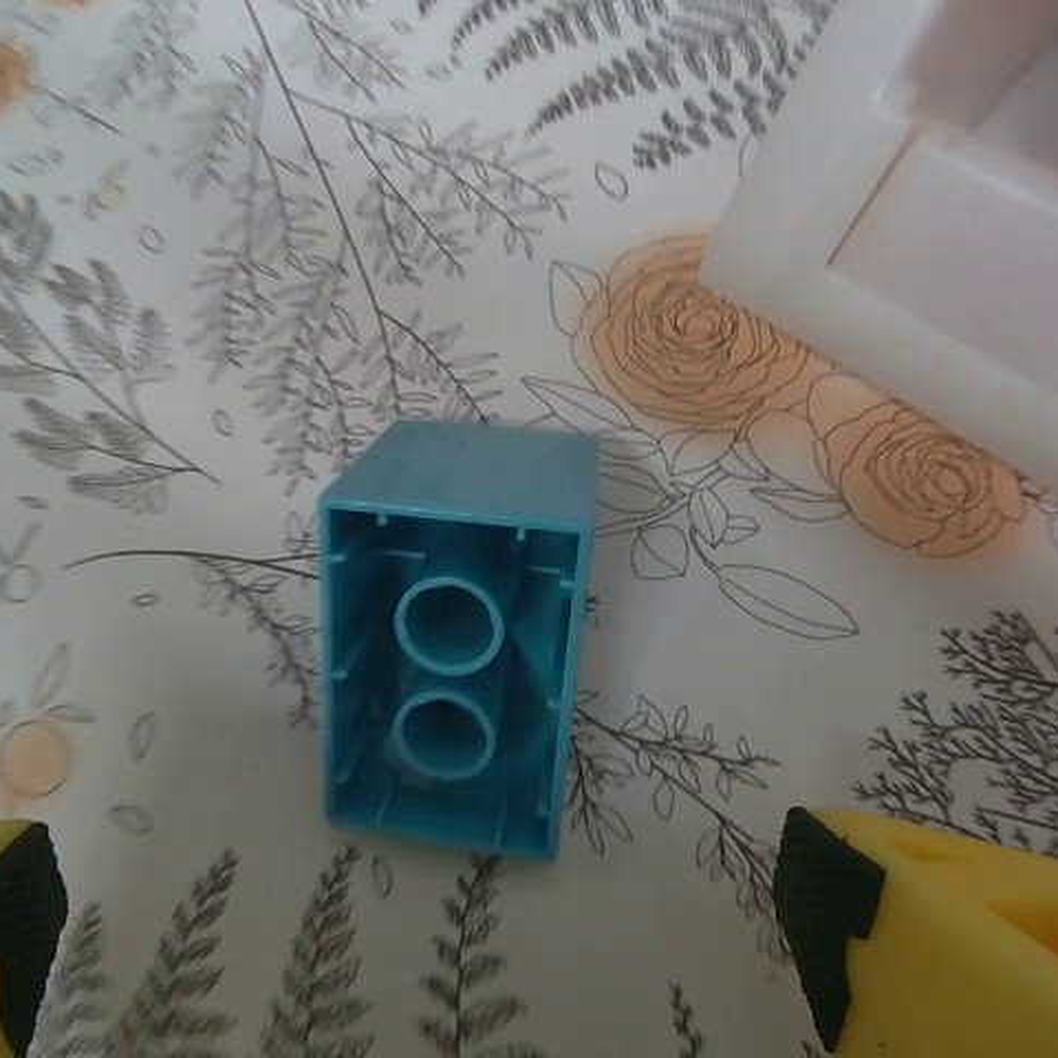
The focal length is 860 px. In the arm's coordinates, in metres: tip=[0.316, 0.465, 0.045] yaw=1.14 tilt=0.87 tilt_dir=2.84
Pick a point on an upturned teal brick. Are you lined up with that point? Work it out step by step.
Upturned teal brick: at (457, 668)
Where the gripper would land if lowered vertically: (446, 869)
Gap right in the picture ~ 0.004 m
Gap up in the picture ~ 0.022 m
Picture right, in the arm's axes = (cos(yaw), sin(yaw)) = (cos(1.14), sin(1.14)) = (0.418, 0.909)
Picture up, in the arm's axes = (-sin(yaw), cos(yaw)) = (-0.909, 0.418)
Move = gap right * picture right + gap up * picture up = 0.004 * (0.418, 0.909) + 0.022 * (-0.909, 0.418) = (-0.018, 0.013) m
New position = tip + move = (0.316, 0.465) + (-0.018, 0.013) = (0.298, 0.478) m
Length of the move = sqrt((-0.018)**2 + 0.013**2) = 0.022 m
Lined up (within 0.02 m)? 0.022 >= 0.02, so no
